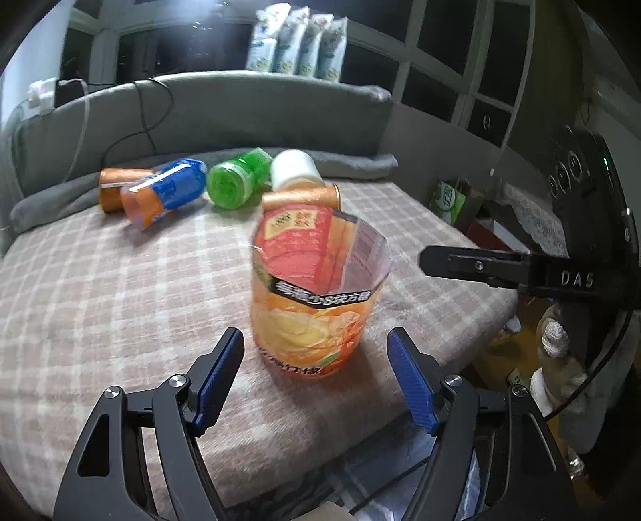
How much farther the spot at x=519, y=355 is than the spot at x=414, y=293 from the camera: 20.9 cm.
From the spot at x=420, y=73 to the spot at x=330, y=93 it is 131.9 cm.
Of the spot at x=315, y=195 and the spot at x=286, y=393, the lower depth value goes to the spot at x=286, y=393.
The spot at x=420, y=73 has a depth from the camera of 111.5 cm.
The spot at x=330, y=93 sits 39.5 cm from the camera.
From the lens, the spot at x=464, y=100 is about 133.9 cm away.
